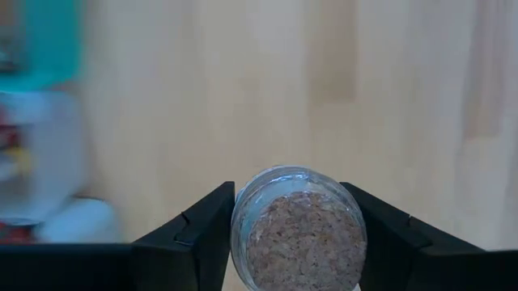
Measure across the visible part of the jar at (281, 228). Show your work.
Physical size ≈ 3.7 cm
Edge pixels: (231, 228), (364, 228)
Size in pixels = 364 − 231 = 133 px
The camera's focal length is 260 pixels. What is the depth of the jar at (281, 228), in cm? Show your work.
Distance from the camera = focal length × physical size / size in pixels = 260 × 3.7 / 133 = 7.2 cm
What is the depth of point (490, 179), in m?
0.249
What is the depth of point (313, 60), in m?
0.238
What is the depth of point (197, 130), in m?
0.269
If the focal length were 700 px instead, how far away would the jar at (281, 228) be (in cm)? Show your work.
Distance from the camera = focal length × physical size / size in pixels = 700 × 3.7 / 133 = 19.5 cm
